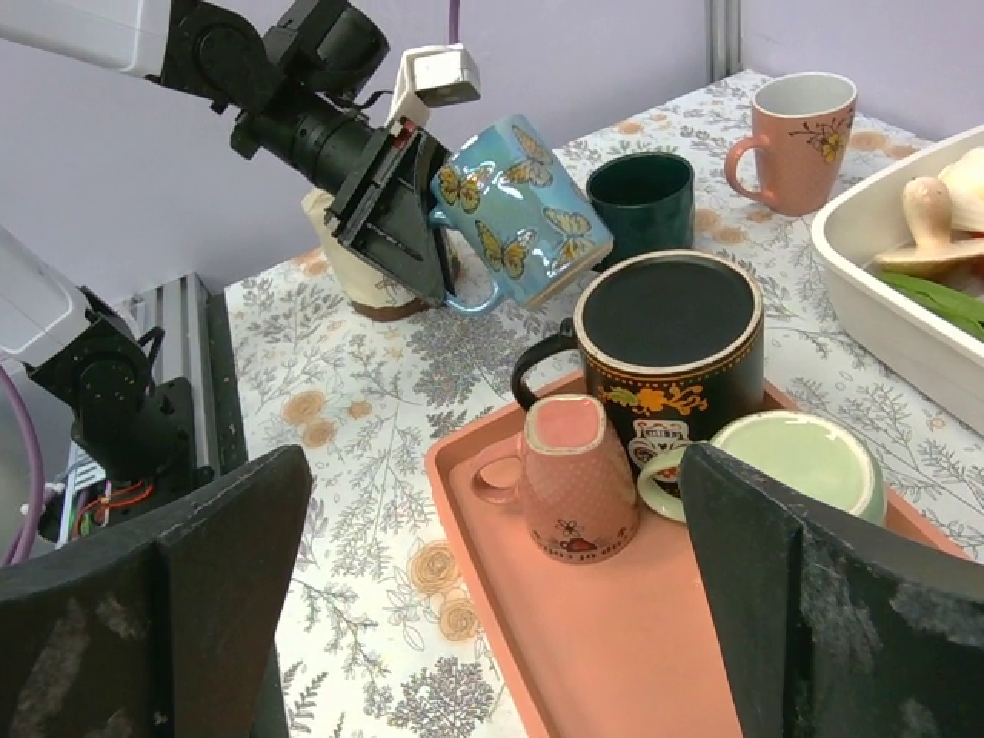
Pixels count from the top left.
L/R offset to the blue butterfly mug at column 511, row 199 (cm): 1 to the right
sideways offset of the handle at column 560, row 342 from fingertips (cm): 4 to the right
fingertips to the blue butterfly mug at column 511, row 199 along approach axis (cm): 29
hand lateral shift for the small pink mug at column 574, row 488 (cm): 4 to the right
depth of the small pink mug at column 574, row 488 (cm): 35
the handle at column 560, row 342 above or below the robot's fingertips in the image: above
